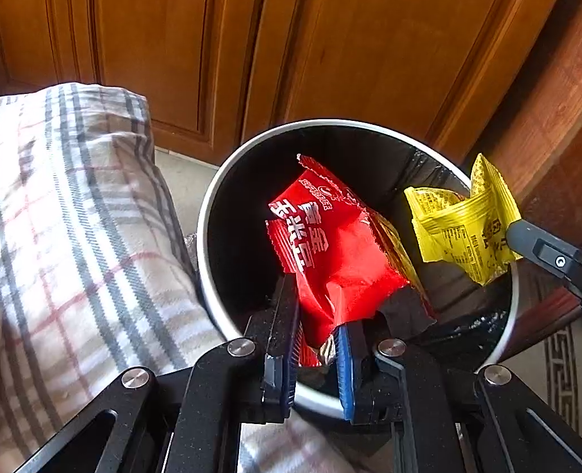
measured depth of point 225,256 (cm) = 19.1
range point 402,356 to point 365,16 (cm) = 53.9
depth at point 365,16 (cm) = 45.6
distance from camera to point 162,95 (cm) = 67.8
